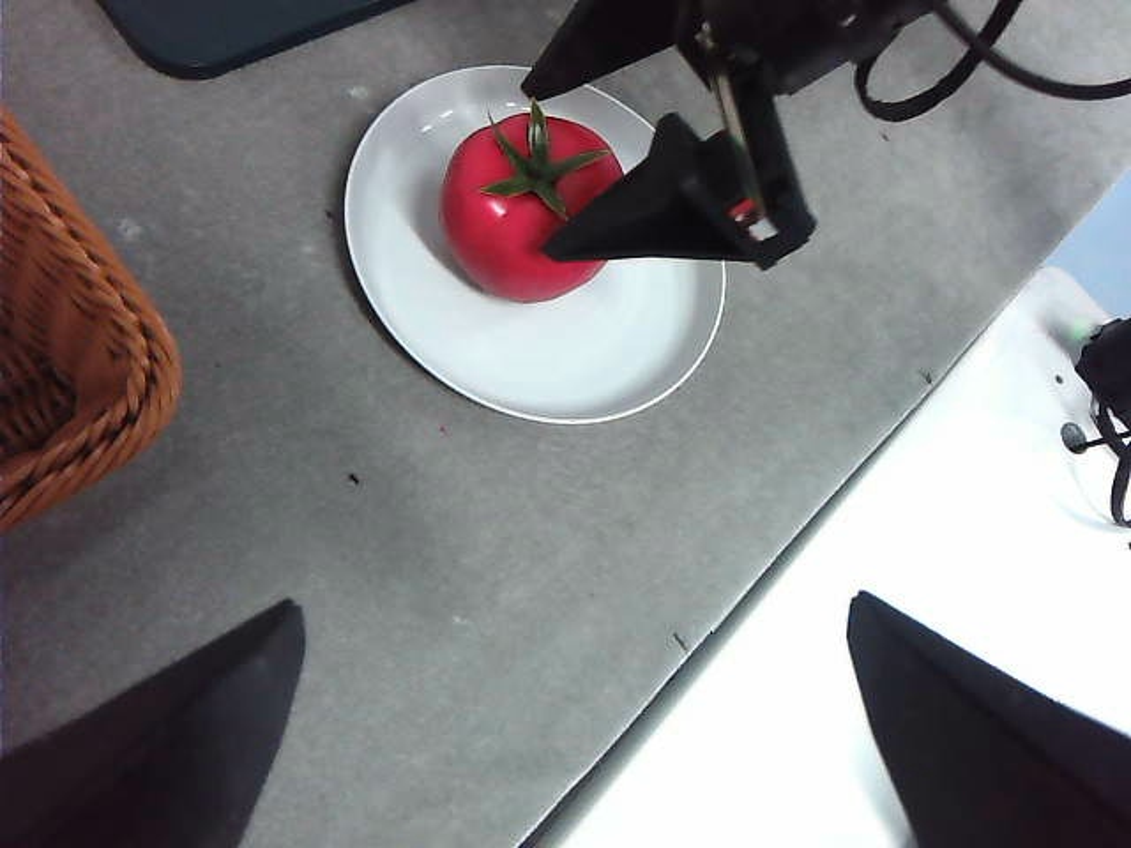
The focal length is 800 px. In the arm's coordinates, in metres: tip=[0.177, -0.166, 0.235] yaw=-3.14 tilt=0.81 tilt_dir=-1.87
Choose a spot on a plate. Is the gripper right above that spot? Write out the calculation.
Plate: at (531, 364)
Spot straight below the gripper: (421, 713)
Gap right in the image ≈ 0.038 m
Gap up in the image ≈ 0.153 m
Image right, in the arm's axes = (cos(yaw), sin(yaw)) = (cos(-3.14), sin(-3.14)) = (-1.000, -0.002)
Image up, in the arm's axes = (-sin(yaw), cos(yaw)) = (0.002, -1.000)
Move = gap right · image right + gap up · image up = 0.038 · (-1.000, -0.002) + 0.153 · (0.002, -1.000) = (-0.038, -0.153) m
Goal = tip + move = (0.177, -0.166) + (-0.038, -0.153) = (0.139, -0.319) m
Distance to move = √((-0.038)² + (-0.153)²) = 0.158 m
Lined up (within 0.02 m)? 0.158 ≥ 0.02, so no
